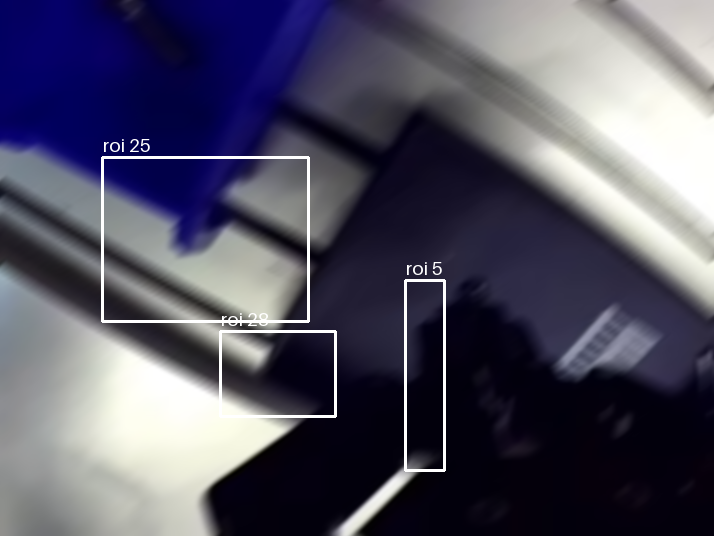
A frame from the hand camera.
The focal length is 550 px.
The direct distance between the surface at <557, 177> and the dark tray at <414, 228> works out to 6.2 cm.
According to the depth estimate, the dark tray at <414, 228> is 21.4 cm from the camera.
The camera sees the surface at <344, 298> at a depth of 23.1 cm.
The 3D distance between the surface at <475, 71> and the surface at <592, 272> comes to 9.6 cm.
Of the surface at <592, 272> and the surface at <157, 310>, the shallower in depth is the surface at <592, 272>.
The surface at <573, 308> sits 22.5 cm from the camera.
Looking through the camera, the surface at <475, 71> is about 19.6 cm away.
